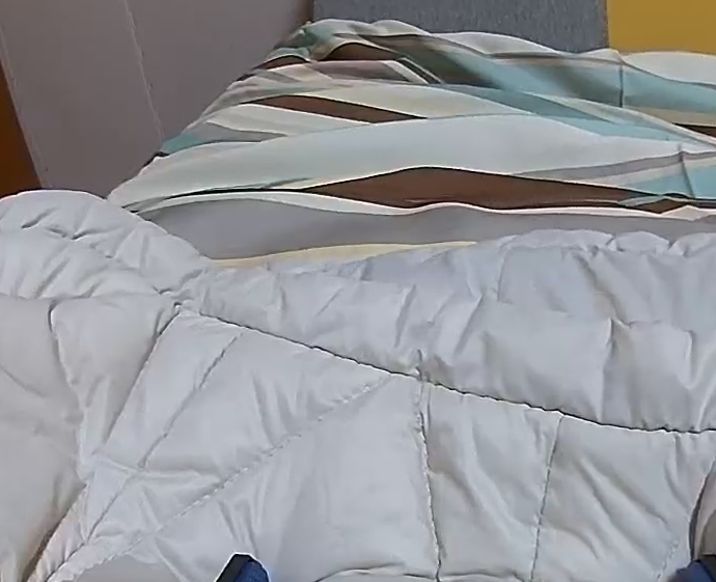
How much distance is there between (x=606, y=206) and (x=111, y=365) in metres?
0.247

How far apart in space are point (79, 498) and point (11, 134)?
5.243 feet

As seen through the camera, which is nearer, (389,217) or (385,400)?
(385,400)

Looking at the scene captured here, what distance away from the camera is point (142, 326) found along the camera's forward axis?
0.149 meters

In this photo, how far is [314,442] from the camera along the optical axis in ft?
0.407

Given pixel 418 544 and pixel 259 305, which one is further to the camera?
pixel 259 305

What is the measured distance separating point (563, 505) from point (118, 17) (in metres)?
1.423

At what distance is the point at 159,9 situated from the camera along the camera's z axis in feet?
3.968

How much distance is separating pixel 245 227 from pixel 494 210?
0.126m

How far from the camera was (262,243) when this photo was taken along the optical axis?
315 millimetres

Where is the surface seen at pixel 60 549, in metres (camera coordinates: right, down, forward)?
(-0.063, 0.049, 0.113)

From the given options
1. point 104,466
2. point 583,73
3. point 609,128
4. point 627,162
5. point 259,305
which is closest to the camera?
point 104,466

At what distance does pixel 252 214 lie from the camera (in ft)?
1.106

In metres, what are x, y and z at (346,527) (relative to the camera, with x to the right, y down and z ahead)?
(-0.003, 0.043, 0.113)

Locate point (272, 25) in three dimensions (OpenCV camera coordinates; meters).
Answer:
(-0.181, -0.515, 1.164)

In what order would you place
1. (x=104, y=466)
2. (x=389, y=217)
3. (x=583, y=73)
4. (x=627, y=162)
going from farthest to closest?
(x=583, y=73) → (x=627, y=162) → (x=389, y=217) → (x=104, y=466)

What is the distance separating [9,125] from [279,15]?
2.518 feet

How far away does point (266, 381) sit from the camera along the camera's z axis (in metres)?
0.134

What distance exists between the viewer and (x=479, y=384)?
0.124 meters

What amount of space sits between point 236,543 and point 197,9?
1.279 m

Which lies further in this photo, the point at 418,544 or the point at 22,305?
the point at 22,305

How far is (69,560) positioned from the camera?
0.112 m

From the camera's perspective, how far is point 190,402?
0.440ft
